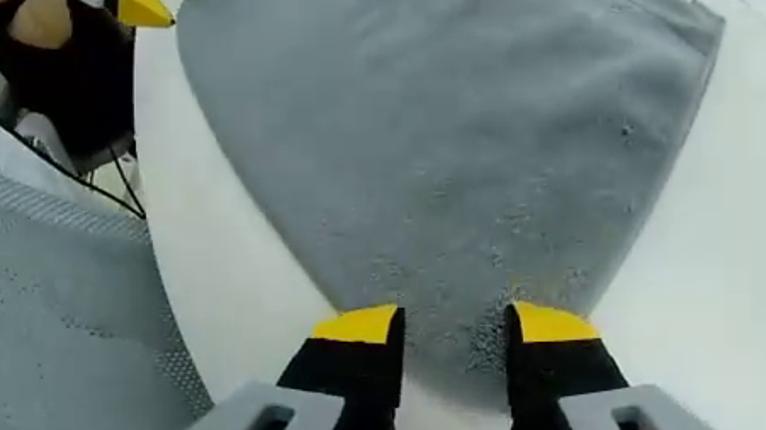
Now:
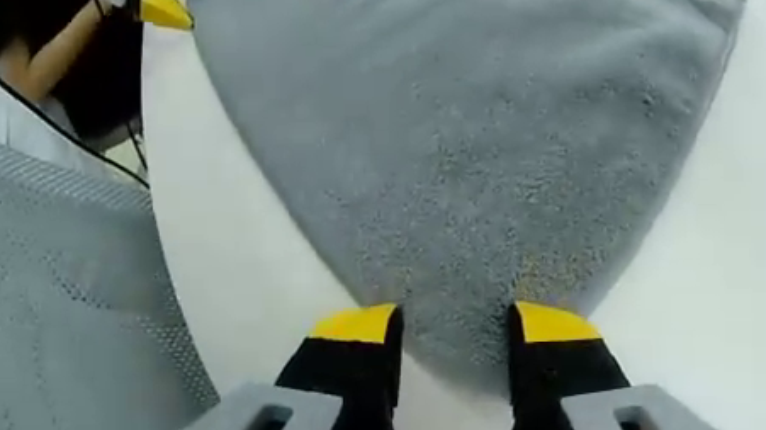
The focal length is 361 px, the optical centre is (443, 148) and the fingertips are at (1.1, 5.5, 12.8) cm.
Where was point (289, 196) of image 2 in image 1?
[280, 222]
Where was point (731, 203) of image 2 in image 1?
[709, 222]
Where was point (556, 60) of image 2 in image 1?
[538, 92]
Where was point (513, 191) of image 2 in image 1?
[498, 219]
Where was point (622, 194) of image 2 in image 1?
[602, 219]
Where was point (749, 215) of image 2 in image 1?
[728, 232]
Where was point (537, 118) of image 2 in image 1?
[521, 149]
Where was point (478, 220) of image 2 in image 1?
[465, 246]
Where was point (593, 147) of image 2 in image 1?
[574, 176]
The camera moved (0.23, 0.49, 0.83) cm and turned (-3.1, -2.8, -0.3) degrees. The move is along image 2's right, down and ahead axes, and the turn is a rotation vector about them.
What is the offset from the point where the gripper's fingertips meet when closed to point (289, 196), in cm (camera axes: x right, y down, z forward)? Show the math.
Same point in image 1: (280, 222)
Lens distortion: too large to triangulate
Estimated depth ~ 14.9 cm
Right of the camera ~ -6.8 cm
Down from the camera ~ 2.1 cm
From the fingertips = (right, down, depth) - fingertips = (-6.8, 2.1, 14.9) - (1.1, 5.5, 12.8) = (-7.9, -3.4, 2.1) cm
Is that point where the fingertips would close? no
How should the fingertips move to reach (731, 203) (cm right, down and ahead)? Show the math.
Same point in image 1: (709, 222)
Lens distortion: too large to triangulate
Estimated depth ~ 13.7 cm
Right of the camera ~ 14.5 cm
Down from the camera ~ 2.8 cm
From the fingertips = (right, down, depth) - fingertips = (14.5, 2.8, 13.7) - (1.1, 5.5, 12.8) = (13.4, -2.7, 0.9) cm
Is that point where the fingertips would close? no
